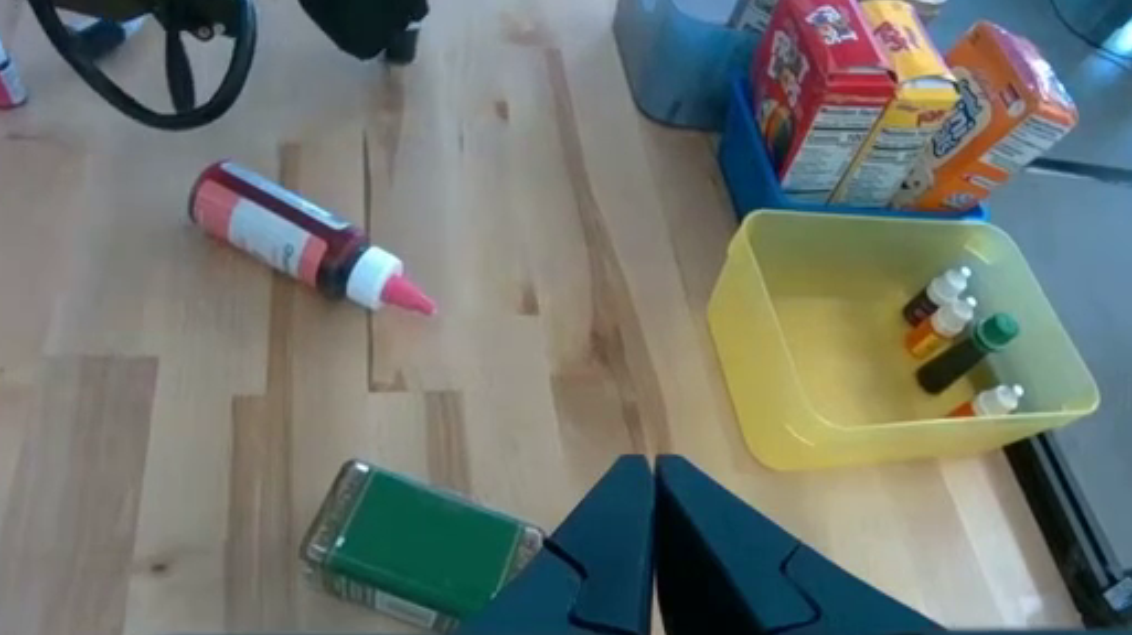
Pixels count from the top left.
<question>With the yellow bin at (x=780, y=353) as the reference, is the red bottle to its left or right in the image?</question>
<answer>Left.</answer>
<question>The red bottle is fixed in place; which horizontal direction should the boxes at (x=890, y=111) be shifted to reach it?</question>
<answer>Left.</answer>
<question>Is a gripper opening of 8 cm wide enough to fit around the red bottle? Answer yes or no.</question>
<answer>Yes.</answer>
<question>For the boxes at (x=890, y=111) to reach the red bottle, which vertical direction in the image does it need to move?</question>
<answer>Down.</answer>
<question>When the yellow bin at (x=780, y=353) is moved to the red bottle, is the motion up or down in the image?</question>
<answer>Up.</answer>
